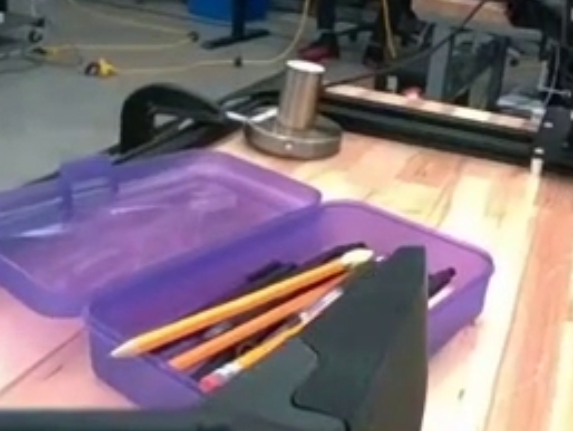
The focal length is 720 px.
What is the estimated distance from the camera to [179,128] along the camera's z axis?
28.50 inches

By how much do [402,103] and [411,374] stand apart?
2.614ft

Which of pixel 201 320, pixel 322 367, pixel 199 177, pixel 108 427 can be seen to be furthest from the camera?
pixel 199 177

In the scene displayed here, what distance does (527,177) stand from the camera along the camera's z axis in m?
0.693

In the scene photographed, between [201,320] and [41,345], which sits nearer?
[201,320]

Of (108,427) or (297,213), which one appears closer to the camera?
(108,427)

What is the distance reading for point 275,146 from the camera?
704 millimetres

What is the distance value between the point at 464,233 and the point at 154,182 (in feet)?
0.797

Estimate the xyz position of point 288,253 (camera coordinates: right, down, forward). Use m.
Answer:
(0.004, 0.025, 0.500)

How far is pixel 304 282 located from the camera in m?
0.432

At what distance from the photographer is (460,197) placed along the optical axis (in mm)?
638

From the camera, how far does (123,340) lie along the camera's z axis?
1.250ft

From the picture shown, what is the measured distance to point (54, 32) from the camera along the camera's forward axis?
14.458 feet

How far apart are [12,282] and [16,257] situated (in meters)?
0.076

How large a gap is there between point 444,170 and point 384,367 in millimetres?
644

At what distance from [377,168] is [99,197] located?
260mm

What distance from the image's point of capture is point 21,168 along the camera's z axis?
9.122 ft

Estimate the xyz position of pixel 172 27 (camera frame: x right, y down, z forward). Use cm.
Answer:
(-69.6, -118.7, 473.9)

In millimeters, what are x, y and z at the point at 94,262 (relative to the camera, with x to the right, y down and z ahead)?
(-116, 28, 496)

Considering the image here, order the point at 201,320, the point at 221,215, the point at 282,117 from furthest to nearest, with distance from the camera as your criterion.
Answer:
the point at 282,117, the point at 221,215, the point at 201,320

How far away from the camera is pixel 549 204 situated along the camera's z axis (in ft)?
2.088

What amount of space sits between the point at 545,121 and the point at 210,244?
456 mm

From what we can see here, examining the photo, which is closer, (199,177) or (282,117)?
(199,177)
